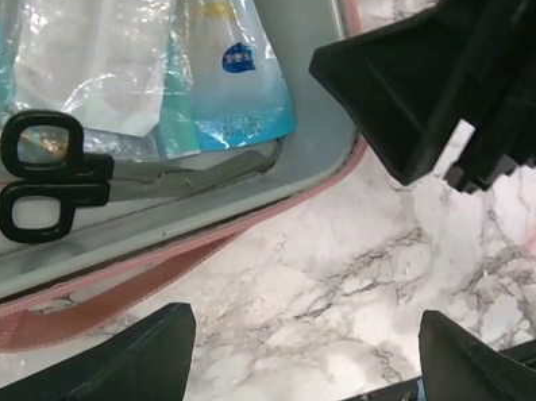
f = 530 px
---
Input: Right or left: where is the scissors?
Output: left
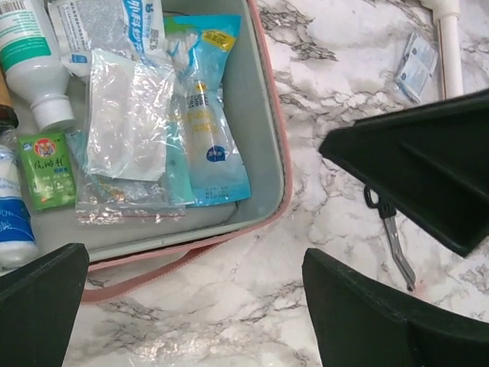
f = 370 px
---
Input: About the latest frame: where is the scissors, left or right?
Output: right
